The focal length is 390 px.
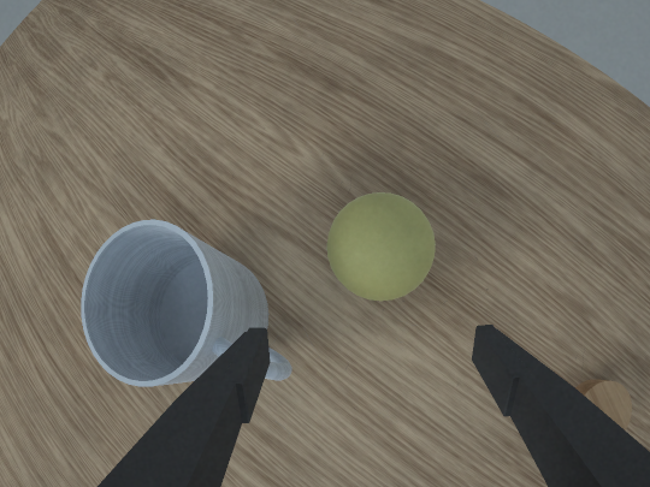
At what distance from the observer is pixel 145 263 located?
24.8cm

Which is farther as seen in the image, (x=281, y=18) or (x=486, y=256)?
(x=281, y=18)

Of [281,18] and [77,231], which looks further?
[281,18]

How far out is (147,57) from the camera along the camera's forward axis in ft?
1.211

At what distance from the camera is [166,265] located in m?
0.268

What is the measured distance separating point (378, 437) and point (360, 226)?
144 mm

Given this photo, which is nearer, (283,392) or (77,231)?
(283,392)

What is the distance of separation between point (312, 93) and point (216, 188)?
0.114 meters

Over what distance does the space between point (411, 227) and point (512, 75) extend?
0.198 m

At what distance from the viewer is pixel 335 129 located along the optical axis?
0.303 m

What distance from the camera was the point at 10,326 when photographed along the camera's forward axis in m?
0.314

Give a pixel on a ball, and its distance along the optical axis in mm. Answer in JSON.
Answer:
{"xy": [380, 247], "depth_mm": 205}

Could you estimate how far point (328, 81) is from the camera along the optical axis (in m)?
0.317

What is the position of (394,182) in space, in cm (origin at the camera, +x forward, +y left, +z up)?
(28.3, -5.1, 4.5)

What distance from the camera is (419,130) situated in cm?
29.1

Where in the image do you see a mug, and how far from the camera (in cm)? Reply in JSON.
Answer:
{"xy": [167, 306], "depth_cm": 28.4}

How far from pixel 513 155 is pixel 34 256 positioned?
460 millimetres

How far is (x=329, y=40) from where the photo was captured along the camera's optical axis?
1.082 feet

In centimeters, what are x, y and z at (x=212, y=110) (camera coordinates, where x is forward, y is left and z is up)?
(33.0, 10.3, 12.0)
